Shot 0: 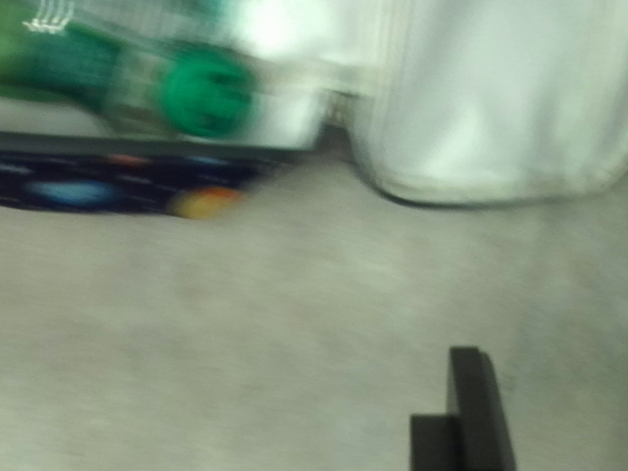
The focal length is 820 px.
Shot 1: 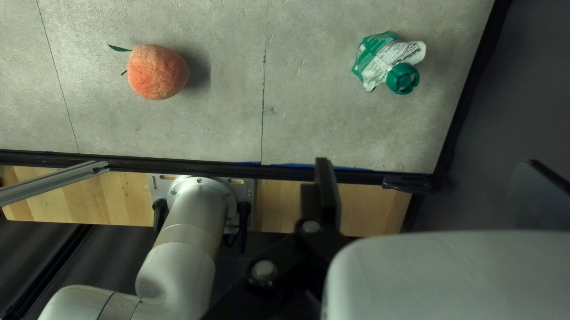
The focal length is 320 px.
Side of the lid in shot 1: right.
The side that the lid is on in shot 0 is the left.
